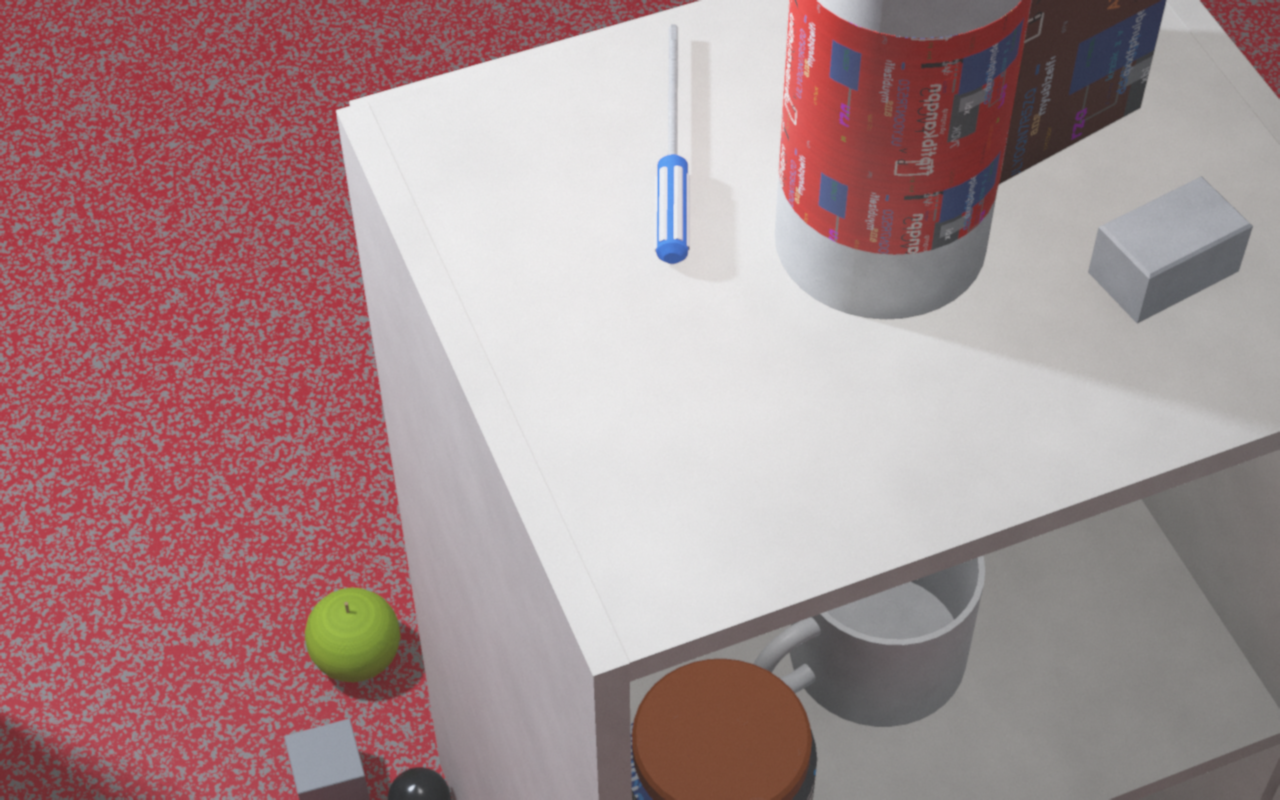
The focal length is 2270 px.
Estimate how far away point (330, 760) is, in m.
1.414
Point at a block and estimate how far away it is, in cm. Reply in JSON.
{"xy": [1169, 249], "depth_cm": 89.4}
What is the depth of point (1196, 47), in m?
1.005
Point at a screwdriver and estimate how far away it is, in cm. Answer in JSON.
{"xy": [672, 178], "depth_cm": 94.1}
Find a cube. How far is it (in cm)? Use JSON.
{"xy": [327, 763], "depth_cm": 141.3}
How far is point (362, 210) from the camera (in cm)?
100.4
